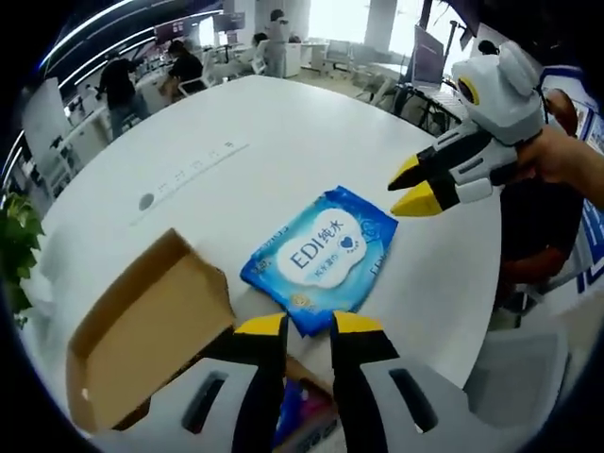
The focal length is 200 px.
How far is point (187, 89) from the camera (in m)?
1.591
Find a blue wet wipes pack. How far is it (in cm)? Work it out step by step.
Pixel: (319, 264)
Edges: (289, 222), (367, 293)
Size in the image = √((367 - 289)² + (293 - 222)²) = 105 px
True size ≈ 11.6 cm
Depth = focal length · true size / size in the image = 200 · 11.6 / 105 = 22.1 cm
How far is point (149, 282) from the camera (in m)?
0.188
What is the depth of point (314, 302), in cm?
18.3
